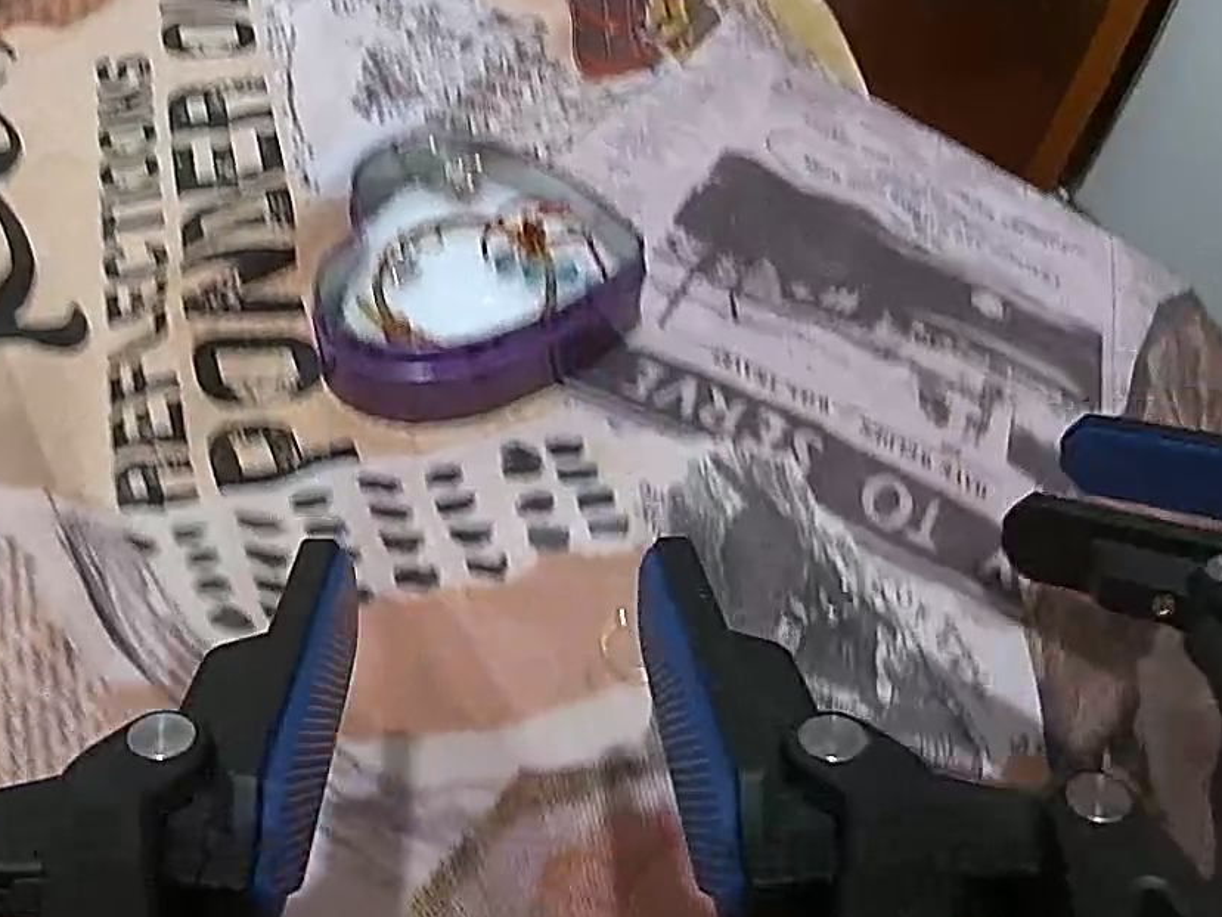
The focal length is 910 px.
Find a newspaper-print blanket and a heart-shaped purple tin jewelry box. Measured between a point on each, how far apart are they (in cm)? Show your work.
Newspaper-print blanket: pixel (28, 303), depth: about 27.4 cm
Heart-shaped purple tin jewelry box: pixel (478, 303), depth: about 27.5 cm
Difference in the image plane: about 15.1 cm
Depth difference = 27.5 - 27.4 = 0.1 cm
Total distance = sqrt(difference in the image plane^2 + depth difference^2) = sqrt(15.1^2 + 0.1^2) = 15.1 cm
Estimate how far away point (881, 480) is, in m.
0.248
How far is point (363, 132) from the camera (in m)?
0.337
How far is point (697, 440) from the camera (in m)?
0.258
